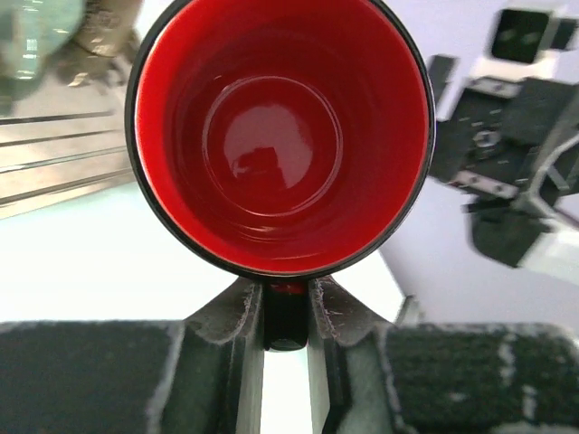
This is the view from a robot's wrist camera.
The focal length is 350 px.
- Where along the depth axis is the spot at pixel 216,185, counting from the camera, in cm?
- Depth: 15.1 cm.
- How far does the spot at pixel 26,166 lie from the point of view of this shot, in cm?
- Around 30.7 cm.
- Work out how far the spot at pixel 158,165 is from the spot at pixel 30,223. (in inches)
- It comes to 10.0 in.
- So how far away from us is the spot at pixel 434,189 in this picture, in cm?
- It's roughly 75.9 cm from the lens.
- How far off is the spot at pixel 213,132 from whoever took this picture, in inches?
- The camera is 5.8 in from the spot at pixel 213,132.
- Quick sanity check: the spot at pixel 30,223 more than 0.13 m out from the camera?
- Yes
